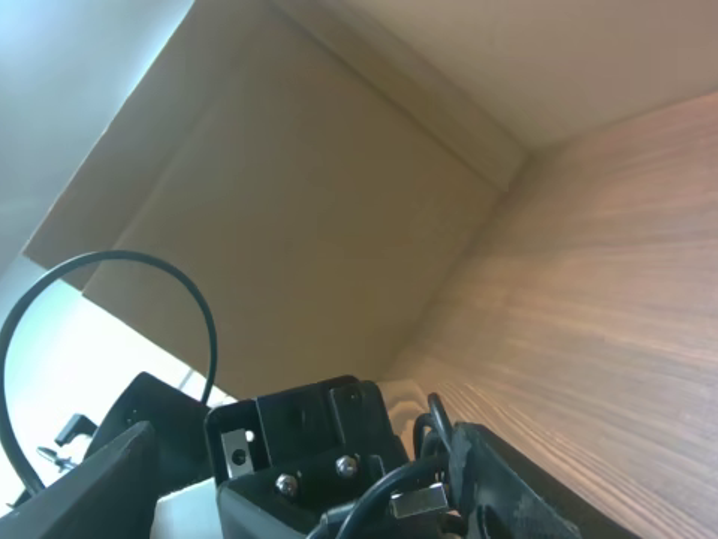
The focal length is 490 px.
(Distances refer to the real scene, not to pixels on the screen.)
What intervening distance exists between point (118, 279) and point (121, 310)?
0.07 meters

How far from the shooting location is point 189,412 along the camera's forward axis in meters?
0.24

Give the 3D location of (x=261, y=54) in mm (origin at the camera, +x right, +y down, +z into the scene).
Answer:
(-203, -444, 984)

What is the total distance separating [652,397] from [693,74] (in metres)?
0.47

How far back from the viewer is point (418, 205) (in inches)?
40.83

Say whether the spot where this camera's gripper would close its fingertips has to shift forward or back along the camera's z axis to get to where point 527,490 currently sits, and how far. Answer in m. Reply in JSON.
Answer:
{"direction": "back", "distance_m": 0.025}

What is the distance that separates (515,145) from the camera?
106.4 cm

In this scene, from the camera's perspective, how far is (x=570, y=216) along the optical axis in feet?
2.62

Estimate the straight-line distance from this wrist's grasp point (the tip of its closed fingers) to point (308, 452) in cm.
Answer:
9.6

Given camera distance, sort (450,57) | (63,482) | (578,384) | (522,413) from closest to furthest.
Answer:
(63,482) < (578,384) < (522,413) < (450,57)

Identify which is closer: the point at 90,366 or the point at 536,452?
the point at 536,452

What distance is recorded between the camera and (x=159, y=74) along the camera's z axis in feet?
3.14

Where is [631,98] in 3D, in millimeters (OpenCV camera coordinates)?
(419, -265, 787)

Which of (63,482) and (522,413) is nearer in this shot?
(63,482)

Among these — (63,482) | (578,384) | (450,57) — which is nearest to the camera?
(63,482)

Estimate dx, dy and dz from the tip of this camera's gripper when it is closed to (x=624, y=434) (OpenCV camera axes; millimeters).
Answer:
(260, 122, 390)

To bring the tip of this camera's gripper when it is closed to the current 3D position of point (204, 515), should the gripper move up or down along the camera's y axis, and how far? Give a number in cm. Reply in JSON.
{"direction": "down", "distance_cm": 5.2}

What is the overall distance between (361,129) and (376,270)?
11.62 inches

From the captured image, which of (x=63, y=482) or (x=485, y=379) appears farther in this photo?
(x=485, y=379)

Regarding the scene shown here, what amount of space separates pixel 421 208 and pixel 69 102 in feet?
6.10

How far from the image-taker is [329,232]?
39.80 inches

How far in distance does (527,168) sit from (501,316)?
1.331ft

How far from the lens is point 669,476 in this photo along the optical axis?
1.397ft

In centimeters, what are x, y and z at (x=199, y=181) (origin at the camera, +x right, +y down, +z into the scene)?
(-32.8, -18.0, 97.0)

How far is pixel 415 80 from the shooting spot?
1026mm

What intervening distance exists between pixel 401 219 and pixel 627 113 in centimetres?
42.9

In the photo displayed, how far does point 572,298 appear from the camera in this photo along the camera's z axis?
26.42 inches
